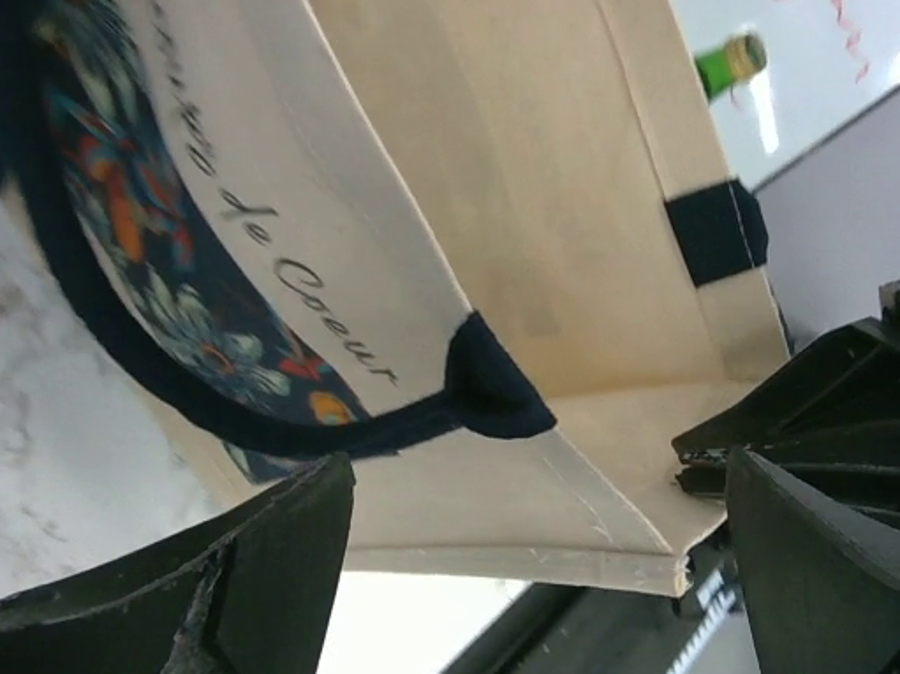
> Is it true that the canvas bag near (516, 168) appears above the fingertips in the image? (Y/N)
Y.
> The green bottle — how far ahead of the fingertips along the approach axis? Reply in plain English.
34.1 cm.
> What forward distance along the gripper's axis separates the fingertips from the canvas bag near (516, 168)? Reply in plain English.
19.3 cm forward.
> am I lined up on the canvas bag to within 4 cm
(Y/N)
N
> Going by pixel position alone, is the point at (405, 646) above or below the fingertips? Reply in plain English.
In the picture, the point at (405, 646) is below the fingertips.
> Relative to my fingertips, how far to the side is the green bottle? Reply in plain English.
Estimate: 12.2 cm right.
